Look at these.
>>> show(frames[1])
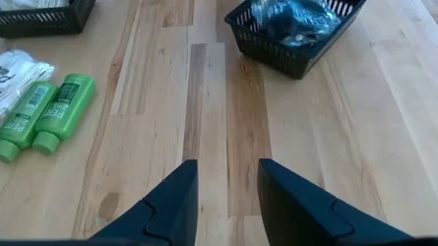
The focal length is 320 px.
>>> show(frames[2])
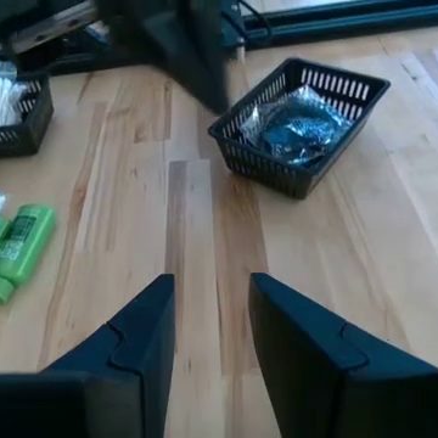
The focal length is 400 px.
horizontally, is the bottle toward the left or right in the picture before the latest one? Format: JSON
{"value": "left"}
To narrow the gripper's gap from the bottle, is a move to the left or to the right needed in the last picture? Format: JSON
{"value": "left"}
